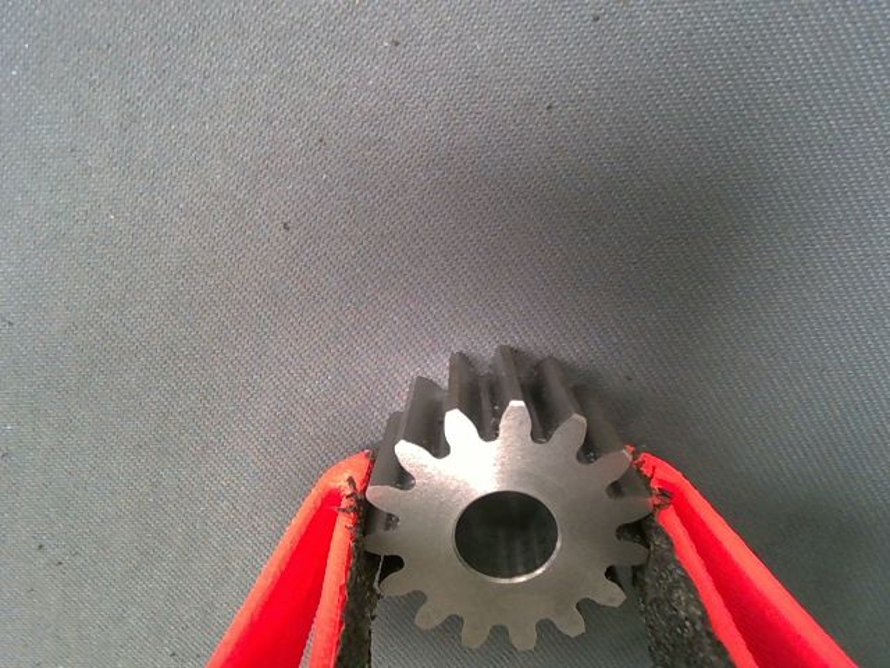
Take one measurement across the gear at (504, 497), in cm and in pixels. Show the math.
Actual span ~ 4.0 cm
Edges: (367, 490), (649, 506)
Apparent span = sqrt((649 - 367)**2 + (506 - 490)**2) = 282 px
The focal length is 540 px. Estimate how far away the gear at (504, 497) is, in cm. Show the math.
Depth = focal length * actual span / apparent span = 540 * 4.0 / 282 = 7.7 cm
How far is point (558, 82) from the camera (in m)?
0.08
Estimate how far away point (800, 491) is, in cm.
10.0
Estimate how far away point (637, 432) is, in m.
0.10
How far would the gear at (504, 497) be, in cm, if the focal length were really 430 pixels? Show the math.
Depth = focal length * actual span / apparent span = 430 * 4.0 / 282 = 6.1 cm
